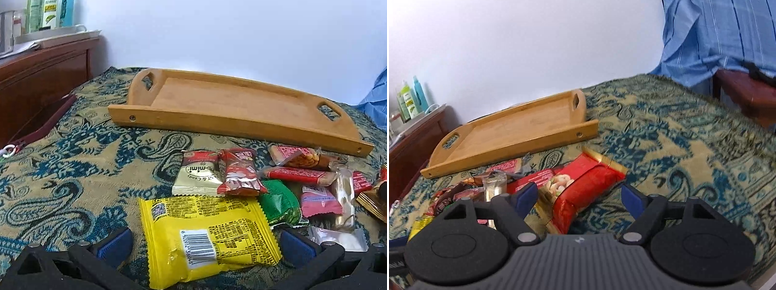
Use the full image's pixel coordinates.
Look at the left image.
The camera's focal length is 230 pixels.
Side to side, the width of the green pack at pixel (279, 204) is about 3.1 cm.
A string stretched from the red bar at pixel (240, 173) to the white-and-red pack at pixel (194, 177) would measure 3.9 cm.
